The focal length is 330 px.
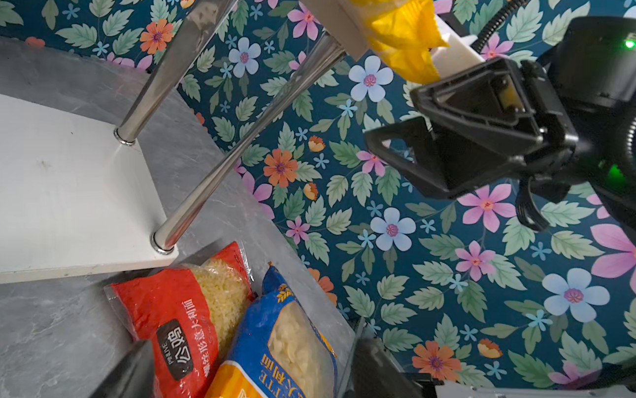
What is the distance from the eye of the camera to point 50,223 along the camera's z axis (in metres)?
0.261

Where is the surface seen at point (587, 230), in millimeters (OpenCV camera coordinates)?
(438, 43, 648)

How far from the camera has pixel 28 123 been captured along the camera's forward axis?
0.969 ft

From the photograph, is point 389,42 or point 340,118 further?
point 340,118

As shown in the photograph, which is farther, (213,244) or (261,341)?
(213,244)

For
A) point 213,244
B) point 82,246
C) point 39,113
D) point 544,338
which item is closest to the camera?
point 82,246

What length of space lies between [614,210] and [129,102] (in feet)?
2.234

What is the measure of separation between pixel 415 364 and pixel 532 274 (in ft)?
0.934

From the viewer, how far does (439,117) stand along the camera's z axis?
0.244 meters

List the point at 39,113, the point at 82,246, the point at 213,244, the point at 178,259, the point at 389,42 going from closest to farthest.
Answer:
1. the point at 389,42
2. the point at 82,246
3. the point at 39,113
4. the point at 178,259
5. the point at 213,244

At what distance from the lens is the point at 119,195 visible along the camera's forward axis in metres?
0.343

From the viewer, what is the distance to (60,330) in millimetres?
280

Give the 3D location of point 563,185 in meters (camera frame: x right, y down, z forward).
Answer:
(0.209, -0.014, 0.332)

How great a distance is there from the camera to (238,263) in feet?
1.571

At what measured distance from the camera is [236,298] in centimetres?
43.6

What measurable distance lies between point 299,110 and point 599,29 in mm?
540

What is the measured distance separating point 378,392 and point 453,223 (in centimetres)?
66.6

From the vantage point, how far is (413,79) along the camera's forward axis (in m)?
0.247

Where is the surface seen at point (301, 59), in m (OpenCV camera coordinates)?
(-0.041, -0.296, 0.731)

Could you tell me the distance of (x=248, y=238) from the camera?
61.9 centimetres

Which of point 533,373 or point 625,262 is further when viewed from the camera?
point 533,373

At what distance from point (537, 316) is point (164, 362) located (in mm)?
659

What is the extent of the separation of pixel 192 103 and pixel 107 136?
48.6 centimetres
